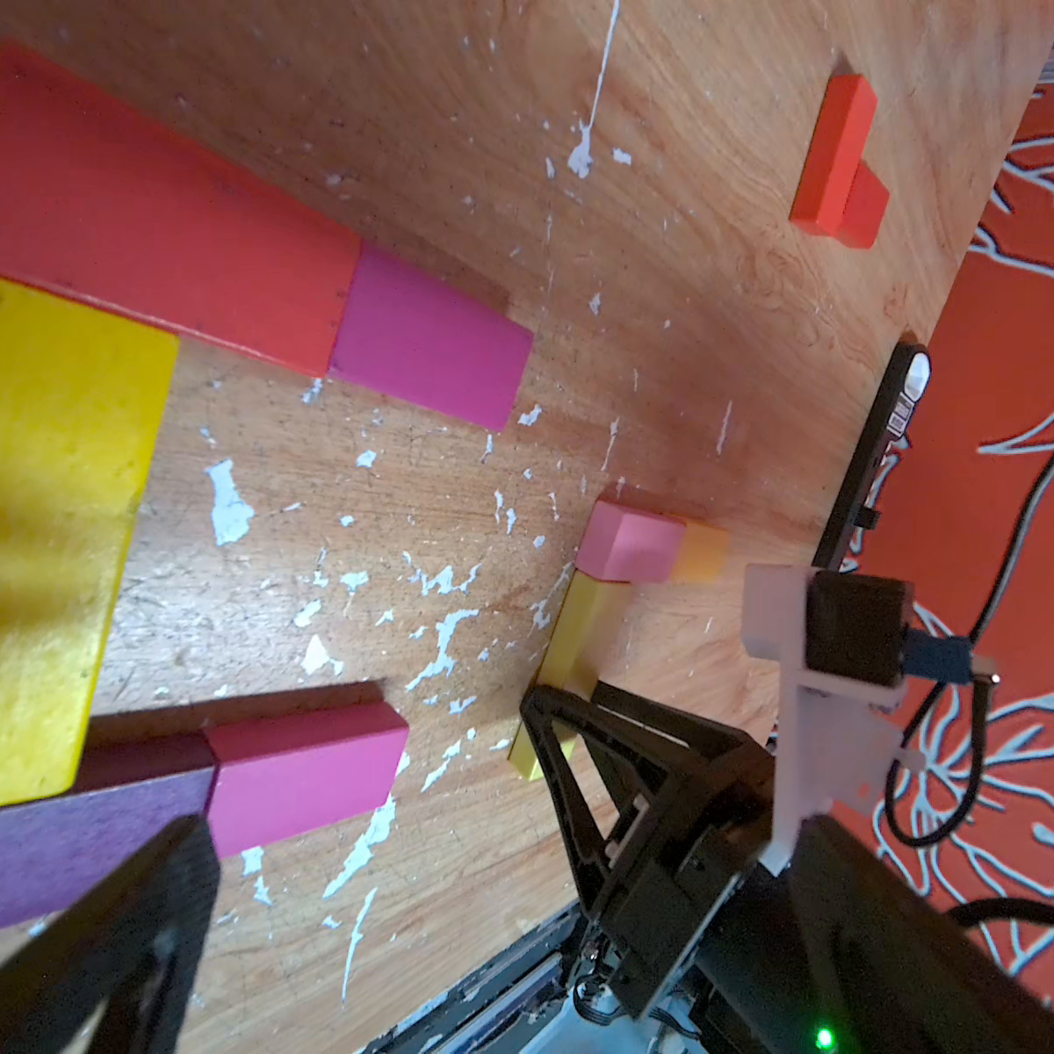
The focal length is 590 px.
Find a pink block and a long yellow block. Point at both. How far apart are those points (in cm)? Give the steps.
Pink block: pixel (306, 770), depth: about 16.2 cm
Long yellow block: pixel (54, 382), depth: about 9.6 cm
Offset across the image: about 8.9 cm
Depth offset = 16.2 - 9.6 = 6.6 cm
Straight-line distance = sqrt(offset across the image^2 + depth offset^2) = sqrt(8.9^2 + 6.6^2) = 11.1 cm
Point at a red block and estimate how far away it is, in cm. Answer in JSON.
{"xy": [107, 213], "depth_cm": 9.4}
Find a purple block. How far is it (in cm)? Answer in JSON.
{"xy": [423, 345], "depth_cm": 14.3}
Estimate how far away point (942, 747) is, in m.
0.606
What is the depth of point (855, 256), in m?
0.360
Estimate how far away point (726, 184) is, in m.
0.238
